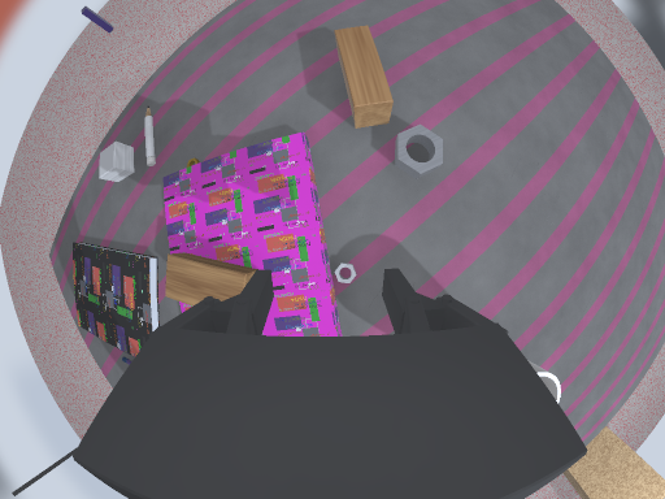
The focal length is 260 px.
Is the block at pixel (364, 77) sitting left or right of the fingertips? right
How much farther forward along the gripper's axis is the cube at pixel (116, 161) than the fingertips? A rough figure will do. about 13 cm
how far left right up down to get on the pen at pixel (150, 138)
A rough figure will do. 21 cm to the left; 10 cm up
